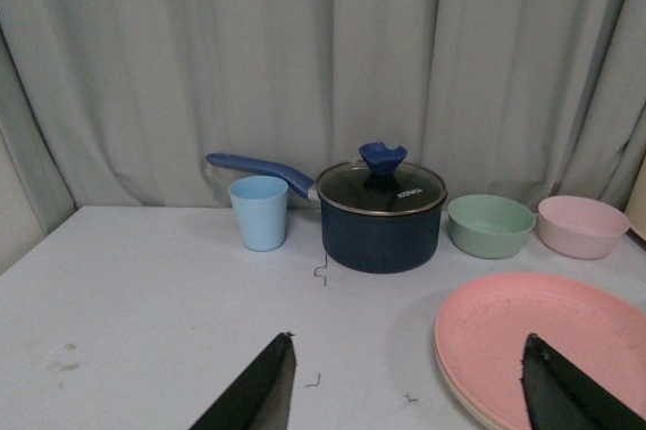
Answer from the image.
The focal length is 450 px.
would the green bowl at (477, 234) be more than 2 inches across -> Yes
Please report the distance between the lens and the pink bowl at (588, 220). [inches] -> 26.5 inches.
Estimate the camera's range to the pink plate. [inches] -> Roughly 17.9 inches from the viewpoint.
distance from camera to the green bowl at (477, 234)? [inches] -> Its depth is about 23.1 inches.
